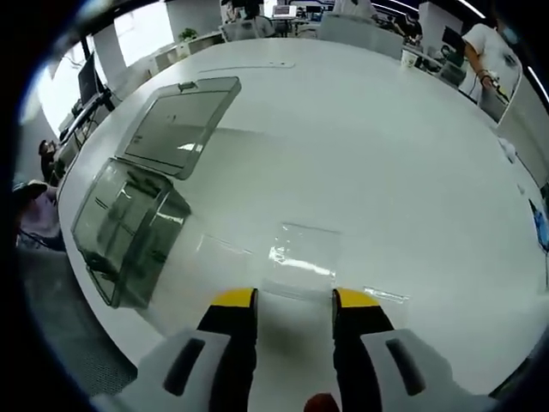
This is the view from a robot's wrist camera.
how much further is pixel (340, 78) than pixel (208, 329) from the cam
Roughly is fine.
25 centimeters
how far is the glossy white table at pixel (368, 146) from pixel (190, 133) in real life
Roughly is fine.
20 centimeters
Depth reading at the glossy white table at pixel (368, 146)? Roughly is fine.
19 centimeters
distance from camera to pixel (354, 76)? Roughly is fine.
32 centimeters
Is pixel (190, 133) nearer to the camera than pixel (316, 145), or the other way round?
pixel (190, 133)
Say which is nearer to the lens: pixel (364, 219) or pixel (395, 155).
pixel (364, 219)
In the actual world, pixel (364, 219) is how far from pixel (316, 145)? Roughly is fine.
10 centimeters
